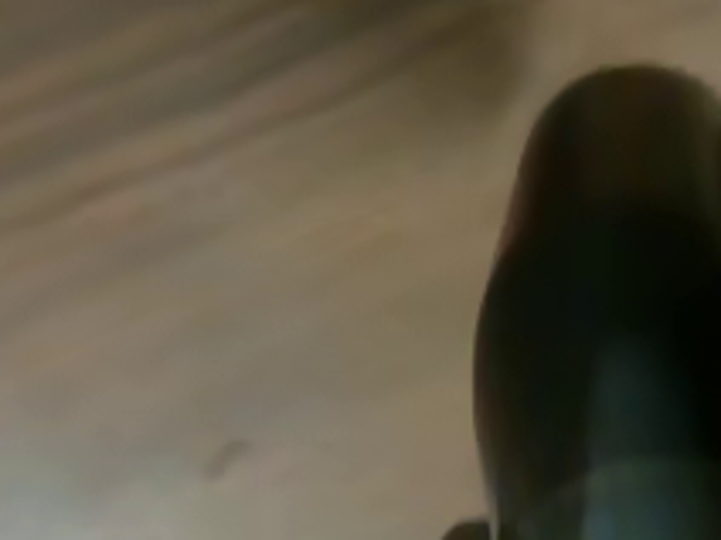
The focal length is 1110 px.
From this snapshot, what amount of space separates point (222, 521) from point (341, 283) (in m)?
0.07

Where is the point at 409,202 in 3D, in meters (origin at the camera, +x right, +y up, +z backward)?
(0.011, 0.014, -0.222)

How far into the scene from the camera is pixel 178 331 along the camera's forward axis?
245 millimetres

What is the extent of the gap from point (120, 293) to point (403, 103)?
0.07 meters

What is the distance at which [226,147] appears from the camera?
225mm

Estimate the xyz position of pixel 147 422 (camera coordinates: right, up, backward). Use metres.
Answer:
(-0.043, -0.032, -0.257)

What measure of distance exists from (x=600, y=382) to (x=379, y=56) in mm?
122

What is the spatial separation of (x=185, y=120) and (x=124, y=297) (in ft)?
0.14

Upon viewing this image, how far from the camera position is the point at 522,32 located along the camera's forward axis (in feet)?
0.67

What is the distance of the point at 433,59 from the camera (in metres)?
0.21

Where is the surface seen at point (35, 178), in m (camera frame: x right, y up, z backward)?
(-0.062, 0.019, -0.236)

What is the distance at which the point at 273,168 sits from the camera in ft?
0.74

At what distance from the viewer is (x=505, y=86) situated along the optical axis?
208 mm

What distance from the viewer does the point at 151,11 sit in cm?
21.6

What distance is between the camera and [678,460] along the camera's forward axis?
90mm

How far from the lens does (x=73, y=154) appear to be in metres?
0.23

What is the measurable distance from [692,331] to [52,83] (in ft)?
0.52

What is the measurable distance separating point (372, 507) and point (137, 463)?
0.170 ft
